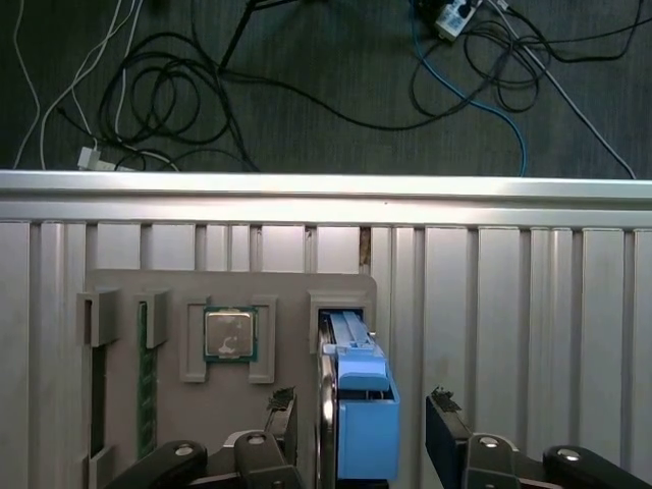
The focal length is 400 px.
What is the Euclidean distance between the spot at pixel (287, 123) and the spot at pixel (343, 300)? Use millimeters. 945 mm
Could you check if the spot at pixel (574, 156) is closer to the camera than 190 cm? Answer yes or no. Yes
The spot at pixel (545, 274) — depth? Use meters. 0.297 m
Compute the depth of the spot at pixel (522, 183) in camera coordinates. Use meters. 0.295 m
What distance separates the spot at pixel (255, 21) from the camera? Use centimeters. 111.5 cm
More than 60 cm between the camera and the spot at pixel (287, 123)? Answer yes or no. Yes
